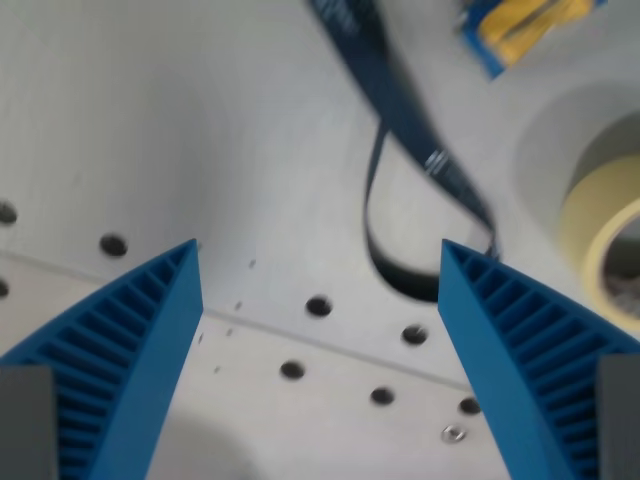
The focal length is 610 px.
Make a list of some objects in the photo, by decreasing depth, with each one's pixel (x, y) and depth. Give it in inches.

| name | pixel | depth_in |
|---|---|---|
| beige tape roll | [607, 200] | 12.9 |
| black lanyard strap | [356, 29] | 12.3 |
| blue and yellow packet | [500, 32] | 11.4 |

